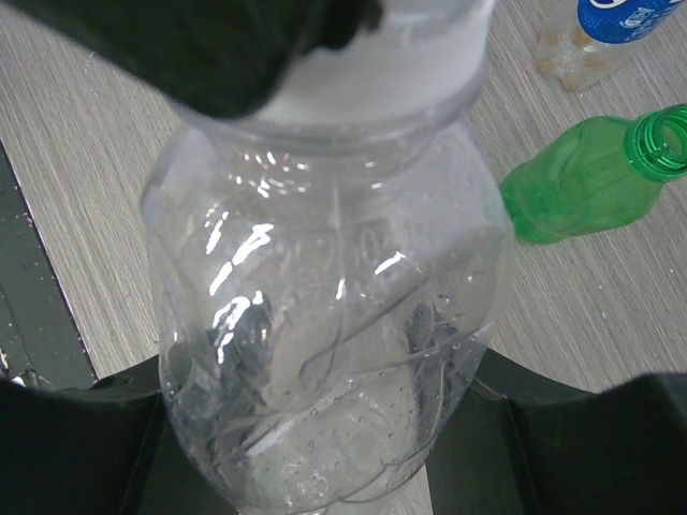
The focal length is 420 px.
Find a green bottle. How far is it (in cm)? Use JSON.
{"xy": [599, 177], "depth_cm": 20.2}
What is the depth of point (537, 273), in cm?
32.1
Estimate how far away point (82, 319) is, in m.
0.319
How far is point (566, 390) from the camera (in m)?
0.071
